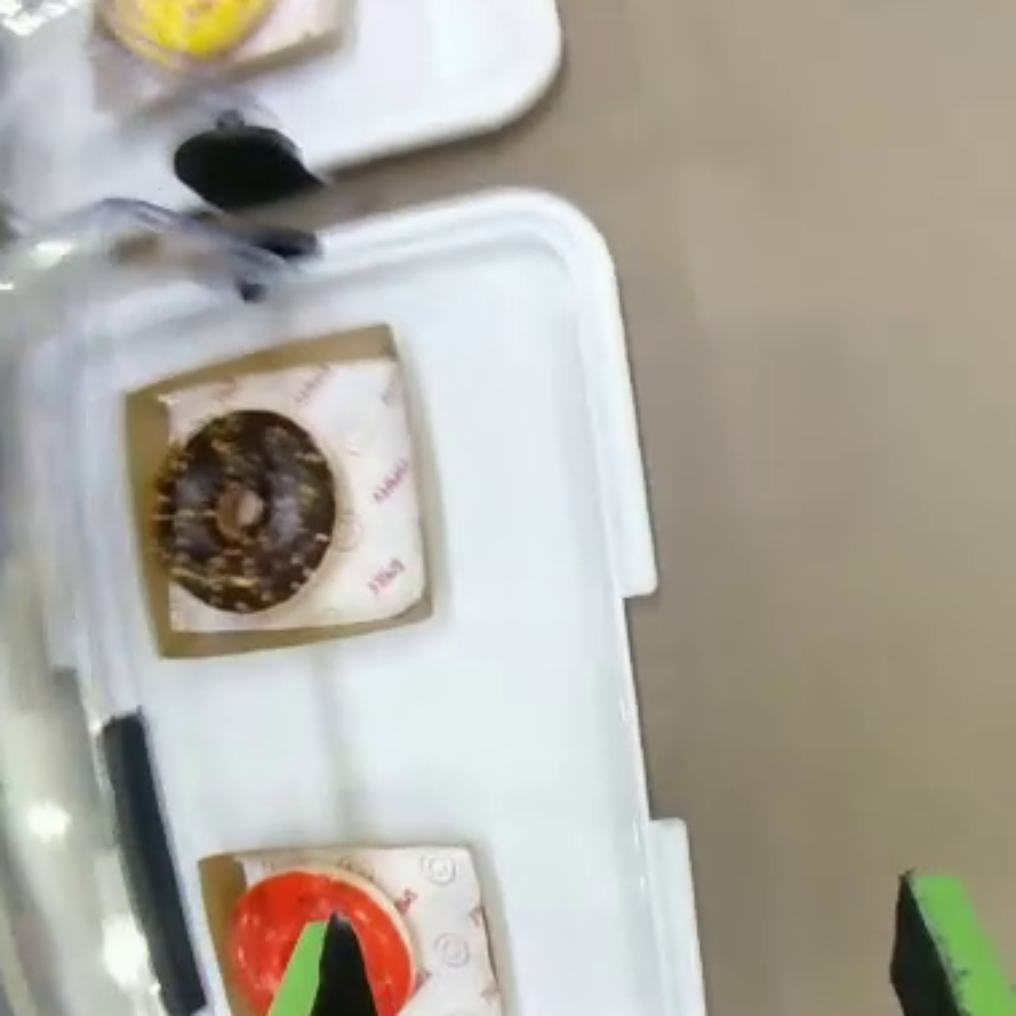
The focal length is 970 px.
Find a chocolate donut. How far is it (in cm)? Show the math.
Location: (242, 513)
Edges: (245, 411), (245, 612)
Apparent size = 612 - 411 = 201 px
Real size ~ 9.1 cm
Distance from the camera = focal length * real size / apparent size = 970 * 9.1 / 201 = 43.9 cm
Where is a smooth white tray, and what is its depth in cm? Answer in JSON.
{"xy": [446, 57], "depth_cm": 40.1}
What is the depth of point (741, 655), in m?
0.417
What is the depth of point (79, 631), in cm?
46.1
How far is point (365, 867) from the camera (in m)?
0.449
